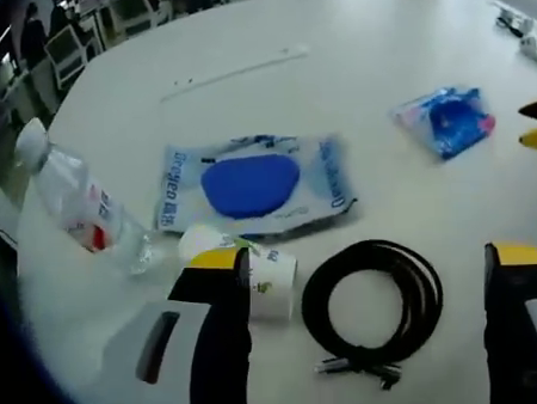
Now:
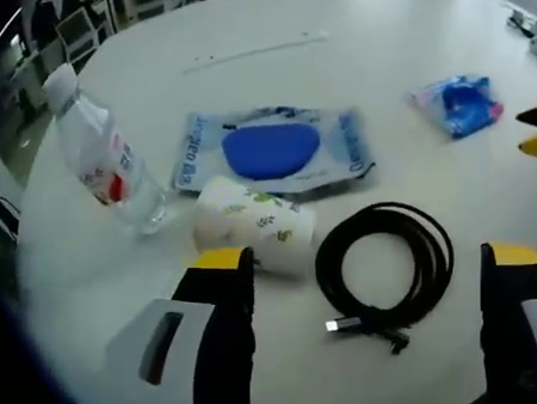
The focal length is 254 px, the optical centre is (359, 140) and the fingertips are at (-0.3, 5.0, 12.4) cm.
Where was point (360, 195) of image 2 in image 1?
[344, 231]
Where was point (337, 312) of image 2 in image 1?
[326, 352]
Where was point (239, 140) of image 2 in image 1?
[218, 175]
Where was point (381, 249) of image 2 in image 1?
[367, 286]
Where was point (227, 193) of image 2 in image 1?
[202, 244]
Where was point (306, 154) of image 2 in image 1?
[285, 189]
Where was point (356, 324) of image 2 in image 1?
[343, 366]
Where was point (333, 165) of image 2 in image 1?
[314, 201]
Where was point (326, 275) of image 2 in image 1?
[312, 316]
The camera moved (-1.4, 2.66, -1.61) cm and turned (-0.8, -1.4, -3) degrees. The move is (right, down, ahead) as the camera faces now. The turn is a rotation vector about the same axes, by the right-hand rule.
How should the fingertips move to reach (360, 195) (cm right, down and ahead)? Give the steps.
Same point in image 1: (344, 231)
Lens distortion: too large to triangulate
Depth by eye ≈ 24.5 cm
Right of the camera = (x − centre x) × depth / focal length = (360 − 359) × 24.5 / 254 = 0.1 cm
Down from the camera = (y − centre y) × depth / focal length = (195 − 140) × 24.5 / 254 = 5.3 cm
From the fingertips = (right, down, depth) − fingertips = (0.1, 5.3, 24.5) − (-0.3, 5.0, 12.4) = (0.4, 0.3, 12.1) cm
If I closed now, would that point be between the fingertips? no
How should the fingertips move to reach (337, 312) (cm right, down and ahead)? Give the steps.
Same point in image 1: (326, 352)
Lens distortion: too large to triangulate
Depth by eye ≈ 16.5 cm
Right of the camera ≈ -1.7 cm
Down from the camera ≈ 13.4 cm
From the fingertips = (right, down, depth) − fingertips = (-1.7, 13.4, 16.5) − (-0.3, 5.0, 12.4) = (-1.4, 8.4, 4.1) cm
If I closed now, would that point be between the fingertips? no
